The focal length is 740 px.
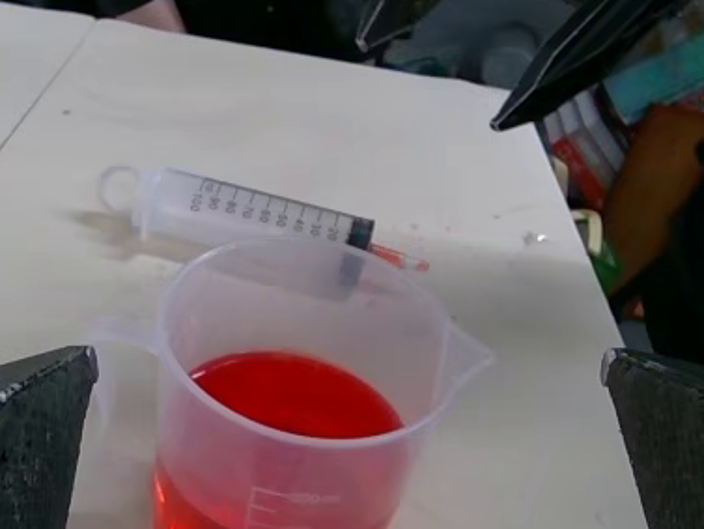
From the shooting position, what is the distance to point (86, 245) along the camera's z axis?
1.243ft

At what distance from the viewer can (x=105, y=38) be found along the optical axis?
1.970 feet

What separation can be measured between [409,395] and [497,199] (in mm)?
299

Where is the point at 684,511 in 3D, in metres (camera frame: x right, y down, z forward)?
(0.037, 0.027, 0.083)

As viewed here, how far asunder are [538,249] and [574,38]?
22.3 cm

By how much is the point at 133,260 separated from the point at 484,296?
19.5 centimetres

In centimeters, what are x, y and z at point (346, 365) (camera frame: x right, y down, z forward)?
(-0.2, 3.7, 26.8)

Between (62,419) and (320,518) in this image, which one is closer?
(62,419)

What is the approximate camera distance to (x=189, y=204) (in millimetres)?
383

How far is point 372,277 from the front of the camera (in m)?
0.26

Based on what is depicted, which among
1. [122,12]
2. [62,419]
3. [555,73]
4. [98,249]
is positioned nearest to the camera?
[62,419]

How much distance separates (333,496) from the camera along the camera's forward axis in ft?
0.67

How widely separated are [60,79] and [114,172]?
0.443 ft

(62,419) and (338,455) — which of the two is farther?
(338,455)

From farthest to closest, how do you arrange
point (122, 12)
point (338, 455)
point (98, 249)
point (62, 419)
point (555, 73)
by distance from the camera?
point (122, 12) > point (98, 249) > point (555, 73) > point (338, 455) > point (62, 419)

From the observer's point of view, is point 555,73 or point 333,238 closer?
point 555,73

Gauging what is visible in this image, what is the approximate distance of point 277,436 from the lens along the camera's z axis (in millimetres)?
187

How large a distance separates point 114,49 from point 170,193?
0.26 m

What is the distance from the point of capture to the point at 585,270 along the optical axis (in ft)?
1.55

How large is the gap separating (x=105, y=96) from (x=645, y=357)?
49.1 centimetres

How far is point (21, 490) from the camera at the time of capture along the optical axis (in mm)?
70

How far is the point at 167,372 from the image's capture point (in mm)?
198

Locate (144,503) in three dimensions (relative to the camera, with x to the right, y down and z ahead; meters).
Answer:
(-0.078, 0.090, 0.265)
